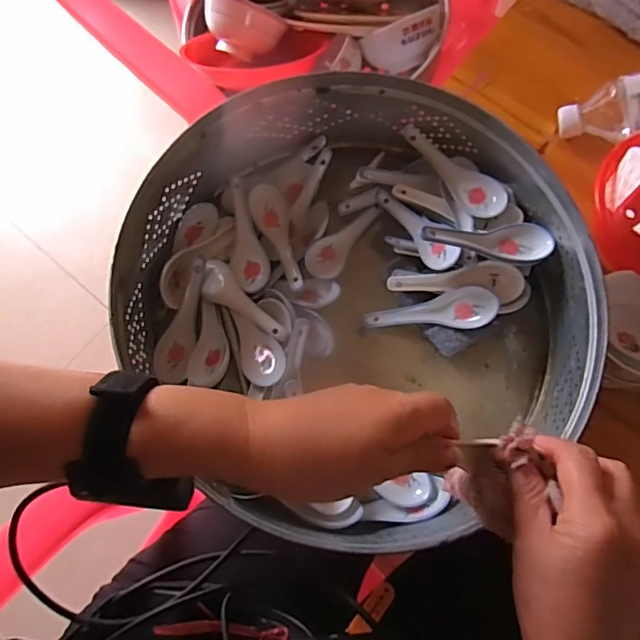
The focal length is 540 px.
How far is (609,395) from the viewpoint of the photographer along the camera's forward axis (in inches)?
21.38

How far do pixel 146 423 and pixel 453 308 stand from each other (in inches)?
13.30

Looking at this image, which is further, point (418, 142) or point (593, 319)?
point (418, 142)

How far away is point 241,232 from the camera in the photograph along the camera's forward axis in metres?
0.550

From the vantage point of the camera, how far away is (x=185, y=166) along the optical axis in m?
0.502

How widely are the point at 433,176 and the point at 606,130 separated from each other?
204 millimetres

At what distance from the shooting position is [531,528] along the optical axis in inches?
12.45

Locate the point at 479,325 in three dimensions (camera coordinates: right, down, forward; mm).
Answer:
(147, 5, 502)

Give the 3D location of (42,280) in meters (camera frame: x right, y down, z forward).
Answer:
(-0.608, -0.086, 1.190)

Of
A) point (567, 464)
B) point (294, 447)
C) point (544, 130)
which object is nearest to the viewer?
point (294, 447)

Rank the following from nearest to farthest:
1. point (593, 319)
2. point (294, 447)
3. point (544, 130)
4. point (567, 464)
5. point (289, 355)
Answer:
point (294, 447), point (567, 464), point (593, 319), point (289, 355), point (544, 130)

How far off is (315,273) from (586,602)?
0.341 m

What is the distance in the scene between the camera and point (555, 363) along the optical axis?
50.0cm

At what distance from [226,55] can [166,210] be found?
1.167 feet

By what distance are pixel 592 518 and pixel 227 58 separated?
0.712 meters

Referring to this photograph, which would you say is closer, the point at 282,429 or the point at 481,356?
the point at 282,429

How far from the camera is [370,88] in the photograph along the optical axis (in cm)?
50.1

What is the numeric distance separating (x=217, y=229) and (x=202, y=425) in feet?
1.059

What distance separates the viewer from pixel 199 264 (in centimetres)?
52.7

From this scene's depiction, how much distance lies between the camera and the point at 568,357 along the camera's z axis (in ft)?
1.557

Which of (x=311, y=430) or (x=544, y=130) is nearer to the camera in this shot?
(x=311, y=430)

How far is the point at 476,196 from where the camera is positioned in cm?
52.1

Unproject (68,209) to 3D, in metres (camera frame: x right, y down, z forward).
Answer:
(-0.575, -0.252, 1.241)
